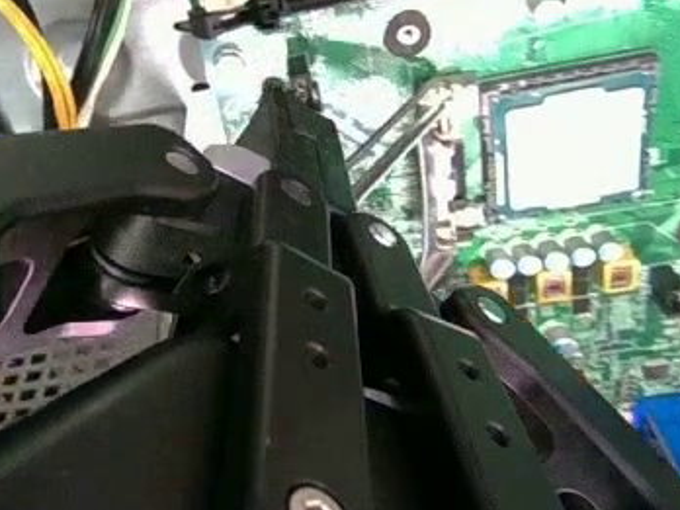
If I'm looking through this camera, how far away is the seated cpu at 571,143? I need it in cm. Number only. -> 20.3
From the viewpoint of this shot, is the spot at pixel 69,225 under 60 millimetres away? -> Nope
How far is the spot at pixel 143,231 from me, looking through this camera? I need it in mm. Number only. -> 108
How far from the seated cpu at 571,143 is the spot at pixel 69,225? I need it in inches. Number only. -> 5.6
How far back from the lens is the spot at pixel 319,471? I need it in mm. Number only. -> 71
